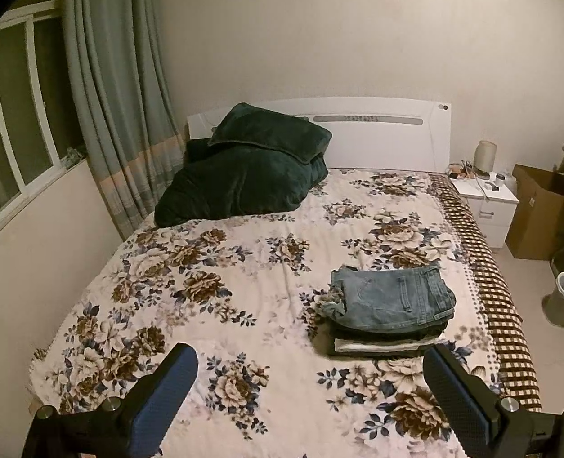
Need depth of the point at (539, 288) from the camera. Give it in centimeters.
Around 115cm.
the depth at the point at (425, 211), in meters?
Around 1.16m.
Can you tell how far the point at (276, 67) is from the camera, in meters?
Around 1.52m.
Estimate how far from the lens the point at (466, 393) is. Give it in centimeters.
Around 7cm.
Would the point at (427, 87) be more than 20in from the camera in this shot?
Yes.
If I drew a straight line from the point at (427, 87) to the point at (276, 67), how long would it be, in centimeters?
Around 93cm.
